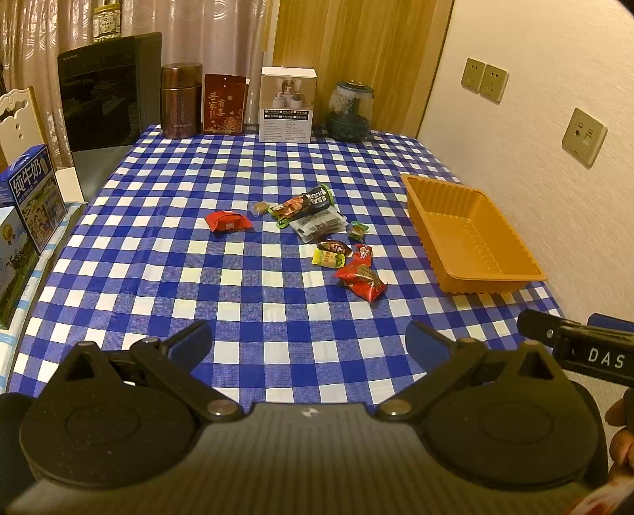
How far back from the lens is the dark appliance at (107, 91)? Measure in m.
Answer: It's about 0.681 m away.
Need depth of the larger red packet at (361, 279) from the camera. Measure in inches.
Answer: Looks like 14.7 in.
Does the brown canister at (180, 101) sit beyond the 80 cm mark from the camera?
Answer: Nope.
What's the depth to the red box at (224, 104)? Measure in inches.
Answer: That's 25.9 in.
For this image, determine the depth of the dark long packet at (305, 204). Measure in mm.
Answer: Roughly 483 mm from the viewpoint.
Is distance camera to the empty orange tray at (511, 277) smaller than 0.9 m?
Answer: Yep.
